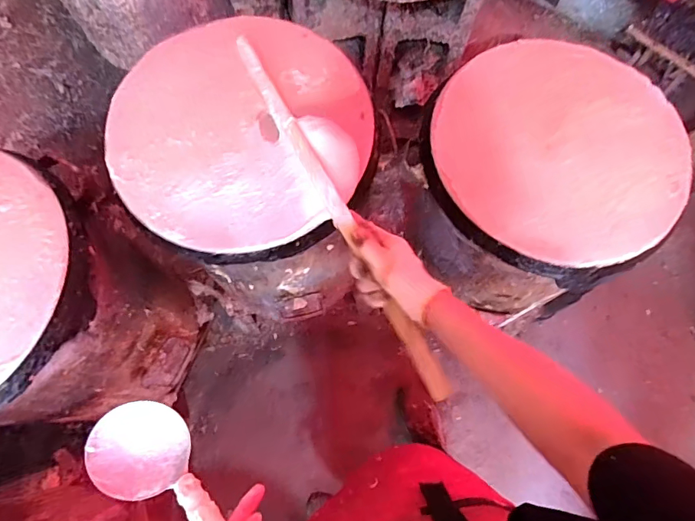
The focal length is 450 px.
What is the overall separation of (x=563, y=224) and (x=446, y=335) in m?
0.263

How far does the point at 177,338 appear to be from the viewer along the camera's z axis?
0.954 metres

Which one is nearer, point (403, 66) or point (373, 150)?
point (373, 150)

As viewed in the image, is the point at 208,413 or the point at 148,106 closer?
the point at 148,106

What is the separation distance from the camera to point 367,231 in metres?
0.554

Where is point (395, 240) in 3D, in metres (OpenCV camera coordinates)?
(0.059, -0.025, 0.547)

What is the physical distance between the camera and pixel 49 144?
1357 mm

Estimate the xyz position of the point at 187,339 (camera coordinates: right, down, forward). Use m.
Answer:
(-0.354, 0.174, 1.002)

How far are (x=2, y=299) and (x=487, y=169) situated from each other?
2.133 ft

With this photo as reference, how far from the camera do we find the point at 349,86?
665 millimetres

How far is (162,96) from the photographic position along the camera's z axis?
668mm

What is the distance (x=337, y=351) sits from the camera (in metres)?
1.420

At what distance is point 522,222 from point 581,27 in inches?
65.54

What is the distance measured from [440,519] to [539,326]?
44.28 inches

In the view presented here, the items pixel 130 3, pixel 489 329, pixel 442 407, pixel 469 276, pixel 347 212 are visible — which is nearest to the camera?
pixel 489 329

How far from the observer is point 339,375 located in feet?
4.640

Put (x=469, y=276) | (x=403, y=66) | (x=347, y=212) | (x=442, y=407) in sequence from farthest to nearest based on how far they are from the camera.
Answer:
(x=442, y=407) → (x=403, y=66) → (x=469, y=276) → (x=347, y=212)

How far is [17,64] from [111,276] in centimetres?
84.0

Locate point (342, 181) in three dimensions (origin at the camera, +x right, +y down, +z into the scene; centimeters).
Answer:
(-0.5, -10.5, 59.5)

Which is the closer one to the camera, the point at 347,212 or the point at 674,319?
the point at 347,212

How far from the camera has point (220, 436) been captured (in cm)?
135.4

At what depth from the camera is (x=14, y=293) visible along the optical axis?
0.568 metres

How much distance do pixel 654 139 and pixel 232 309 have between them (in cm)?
92.5
